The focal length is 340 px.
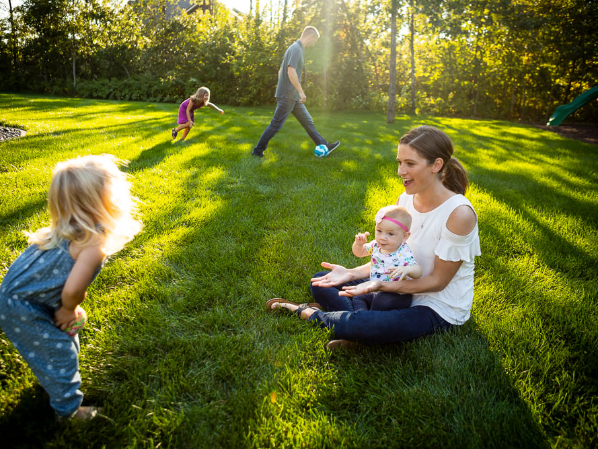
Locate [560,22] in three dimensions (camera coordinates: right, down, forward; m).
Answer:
(10.20, -7.87, 13.50)

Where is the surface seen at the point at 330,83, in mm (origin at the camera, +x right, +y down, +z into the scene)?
(1672, -7470, 18254)

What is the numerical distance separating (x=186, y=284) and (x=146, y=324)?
48cm

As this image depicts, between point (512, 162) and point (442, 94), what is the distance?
1425cm

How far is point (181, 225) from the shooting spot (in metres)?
3.57

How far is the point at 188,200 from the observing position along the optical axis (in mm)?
4215

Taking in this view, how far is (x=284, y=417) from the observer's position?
65.6 inches

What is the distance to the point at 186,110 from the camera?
7.45m

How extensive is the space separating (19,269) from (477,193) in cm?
515

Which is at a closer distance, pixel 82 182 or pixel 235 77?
pixel 82 182

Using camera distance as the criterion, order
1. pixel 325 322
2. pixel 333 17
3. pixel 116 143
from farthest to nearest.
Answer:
pixel 333 17 > pixel 116 143 > pixel 325 322

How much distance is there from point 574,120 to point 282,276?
751 inches

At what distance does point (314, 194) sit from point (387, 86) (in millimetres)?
17512

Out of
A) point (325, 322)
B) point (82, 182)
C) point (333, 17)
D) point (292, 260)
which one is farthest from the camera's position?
point (333, 17)

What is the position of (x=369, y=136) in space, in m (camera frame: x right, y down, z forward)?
(1.93, -2.40, 9.42)

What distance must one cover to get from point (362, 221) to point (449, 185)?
1.70 meters

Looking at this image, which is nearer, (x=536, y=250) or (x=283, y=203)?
(x=536, y=250)

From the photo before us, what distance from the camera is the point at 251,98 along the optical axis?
17.8 m

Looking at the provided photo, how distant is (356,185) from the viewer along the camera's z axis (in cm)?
497

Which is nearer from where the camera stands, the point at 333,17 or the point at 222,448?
the point at 222,448

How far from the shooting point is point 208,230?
3.45 meters

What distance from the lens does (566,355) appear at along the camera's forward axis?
204cm

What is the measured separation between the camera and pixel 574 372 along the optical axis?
188 cm
